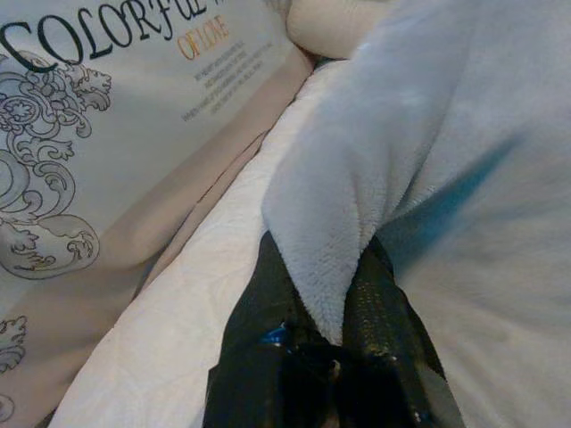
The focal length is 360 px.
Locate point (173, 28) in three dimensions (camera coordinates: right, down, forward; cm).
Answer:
(-18.3, -31.4, 61.2)

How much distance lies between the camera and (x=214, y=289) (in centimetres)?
43.0

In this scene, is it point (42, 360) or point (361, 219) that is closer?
point (361, 219)

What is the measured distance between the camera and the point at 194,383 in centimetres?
33.6

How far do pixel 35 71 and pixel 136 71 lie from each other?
0.479ft

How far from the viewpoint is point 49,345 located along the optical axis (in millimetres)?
391

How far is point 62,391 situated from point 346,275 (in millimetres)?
438

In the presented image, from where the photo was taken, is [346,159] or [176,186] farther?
[176,186]

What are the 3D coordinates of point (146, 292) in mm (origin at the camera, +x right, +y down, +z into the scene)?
(-173, 101, 466)

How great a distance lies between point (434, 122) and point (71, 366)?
45.4 centimetres

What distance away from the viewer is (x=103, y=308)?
450mm

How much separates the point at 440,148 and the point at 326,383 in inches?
2.71

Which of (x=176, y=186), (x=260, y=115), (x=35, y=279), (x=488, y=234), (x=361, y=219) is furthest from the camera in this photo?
(x=260, y=115)

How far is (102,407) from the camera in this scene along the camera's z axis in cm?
34.1

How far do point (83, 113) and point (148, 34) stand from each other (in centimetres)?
19.7

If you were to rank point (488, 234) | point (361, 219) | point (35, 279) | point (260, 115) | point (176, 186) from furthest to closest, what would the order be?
point (260, 115)
point (176, 186)
point (35, 279)
point (488, 234)
point (361, 219)

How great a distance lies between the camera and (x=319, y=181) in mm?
75

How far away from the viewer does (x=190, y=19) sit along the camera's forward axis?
653mm

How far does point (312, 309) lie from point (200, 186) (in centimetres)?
55.4

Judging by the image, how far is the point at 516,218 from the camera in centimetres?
9.1

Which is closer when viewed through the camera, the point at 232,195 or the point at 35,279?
the point at 35,279

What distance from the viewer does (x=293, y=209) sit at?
0.073 m

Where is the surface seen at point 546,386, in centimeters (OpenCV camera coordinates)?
(5.9, 3.8, 8.1)
